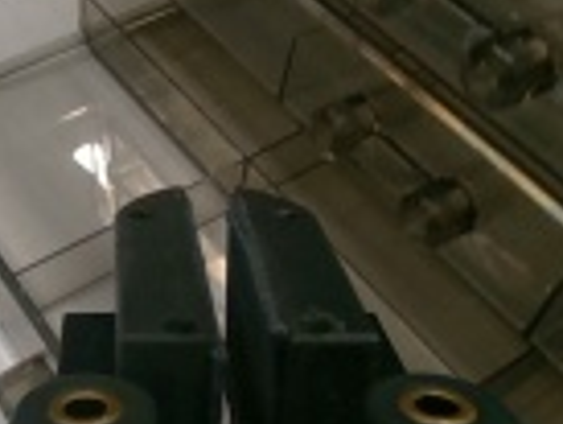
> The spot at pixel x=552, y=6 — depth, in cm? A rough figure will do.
14 cm
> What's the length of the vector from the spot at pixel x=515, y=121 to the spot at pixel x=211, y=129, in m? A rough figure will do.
0.09 m
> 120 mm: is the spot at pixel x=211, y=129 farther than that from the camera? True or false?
true
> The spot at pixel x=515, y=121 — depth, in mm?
150 mm
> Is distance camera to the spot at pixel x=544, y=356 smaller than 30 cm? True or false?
true
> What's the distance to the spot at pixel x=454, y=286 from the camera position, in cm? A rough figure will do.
18 cm
